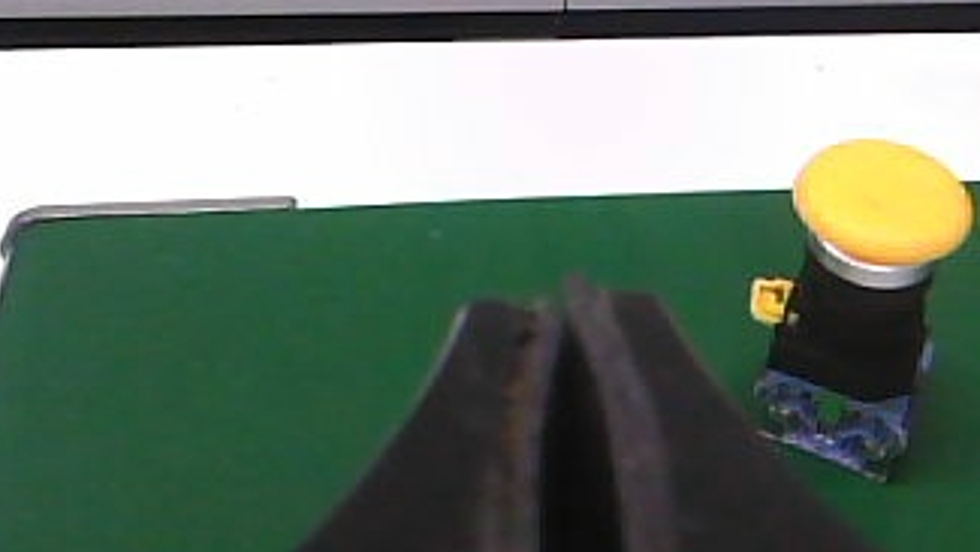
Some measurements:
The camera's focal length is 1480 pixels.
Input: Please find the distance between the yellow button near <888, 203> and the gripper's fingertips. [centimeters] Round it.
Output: ~23 cm
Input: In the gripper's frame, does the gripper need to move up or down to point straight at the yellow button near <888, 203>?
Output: down
